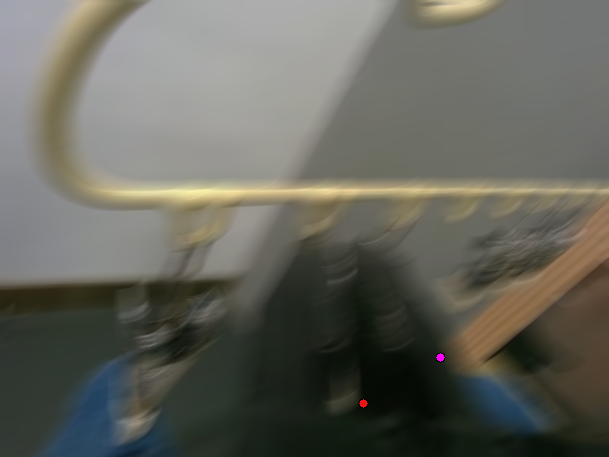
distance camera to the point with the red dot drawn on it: 67 millimetres
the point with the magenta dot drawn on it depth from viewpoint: 66 millimetres
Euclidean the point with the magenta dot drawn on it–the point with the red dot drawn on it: 16 millimetres
